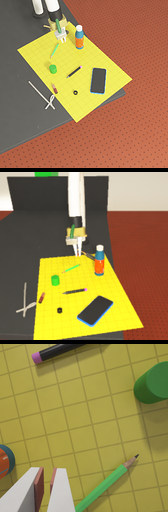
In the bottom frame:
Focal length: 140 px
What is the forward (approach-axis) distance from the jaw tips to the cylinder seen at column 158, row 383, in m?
0.074 metres
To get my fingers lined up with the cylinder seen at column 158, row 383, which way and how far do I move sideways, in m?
0.094 metres right
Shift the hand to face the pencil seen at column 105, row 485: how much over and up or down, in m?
0.052 metres right, then 0.061 metres down
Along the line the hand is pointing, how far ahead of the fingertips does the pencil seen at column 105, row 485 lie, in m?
0.077 metres
